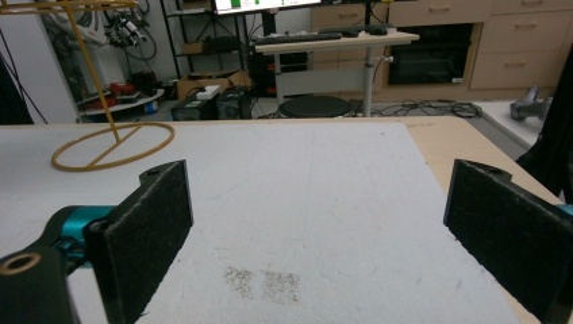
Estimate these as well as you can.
**Question:** The surface at <46, 130> nearer to the lens than the surface at <285, 164>? Write 1 for yes and 0 for no.
**Answer:** 0

**Question:** I'm trying to tell which is farther from the camera, the stand near <112, 143> or the surface at <477, 103>. Reply in plain English.
**Answer:** That would be the surface at <477, 103>.

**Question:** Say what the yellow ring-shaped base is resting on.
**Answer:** The yellow ring-shaped base is resting on the white-covered table.

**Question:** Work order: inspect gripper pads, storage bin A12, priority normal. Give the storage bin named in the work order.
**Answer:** Bin A12

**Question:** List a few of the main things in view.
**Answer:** Gripper jaws, table, yellow wire stand, desk, drawers, cables

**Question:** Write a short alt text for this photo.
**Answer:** A gripper's two dark jaws are open above a white-covered table in a cluttered workshop or lab.

